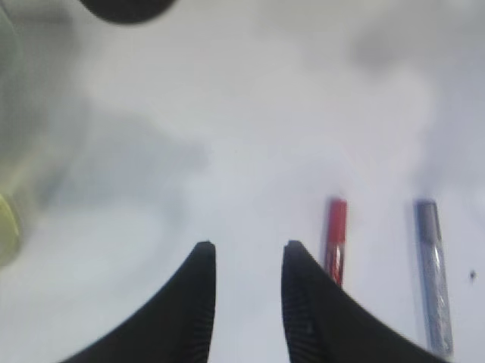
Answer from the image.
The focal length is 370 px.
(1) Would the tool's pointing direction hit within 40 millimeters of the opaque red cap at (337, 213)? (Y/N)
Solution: N.
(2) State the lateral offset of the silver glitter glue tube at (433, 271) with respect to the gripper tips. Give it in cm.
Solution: 13.8 centimeters to the right, approximately.
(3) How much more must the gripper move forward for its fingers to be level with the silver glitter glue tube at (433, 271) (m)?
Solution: 0.132 meters.
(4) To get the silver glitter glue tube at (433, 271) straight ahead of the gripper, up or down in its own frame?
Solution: Shift down.
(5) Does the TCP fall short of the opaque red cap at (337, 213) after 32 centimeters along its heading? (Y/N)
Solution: N.
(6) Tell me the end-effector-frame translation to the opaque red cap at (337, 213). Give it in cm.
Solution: You'd move 6.7 centimeters to the right, 5.6 centimeters down and 14.3 centimeters forward.
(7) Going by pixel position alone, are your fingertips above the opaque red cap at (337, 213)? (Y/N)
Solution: N.
